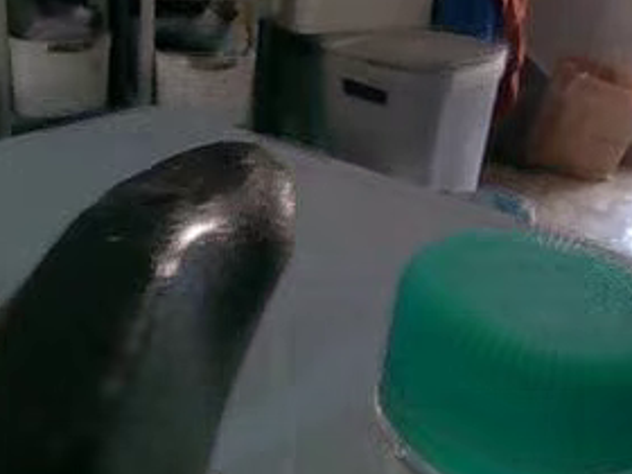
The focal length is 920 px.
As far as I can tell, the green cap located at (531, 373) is 82mm from the camera.
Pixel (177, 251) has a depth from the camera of 72mm.
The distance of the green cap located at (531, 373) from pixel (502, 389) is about 3mm.
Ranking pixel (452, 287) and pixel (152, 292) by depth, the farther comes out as pixel (452, 287).
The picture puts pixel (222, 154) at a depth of 90mm.
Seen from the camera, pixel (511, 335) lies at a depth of 83mm.
